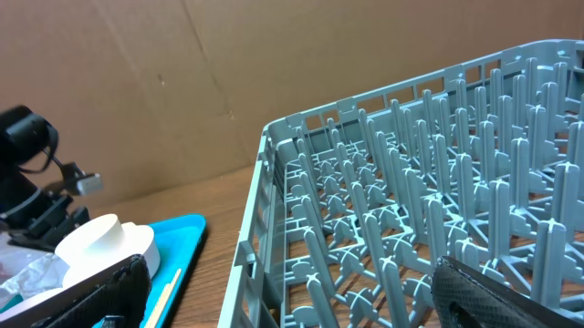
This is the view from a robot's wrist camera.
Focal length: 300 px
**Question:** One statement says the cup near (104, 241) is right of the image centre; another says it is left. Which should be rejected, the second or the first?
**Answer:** The first.

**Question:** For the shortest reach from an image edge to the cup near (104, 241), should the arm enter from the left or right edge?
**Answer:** Left.

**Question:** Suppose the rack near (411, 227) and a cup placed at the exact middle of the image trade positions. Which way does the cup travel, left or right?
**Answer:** Right.

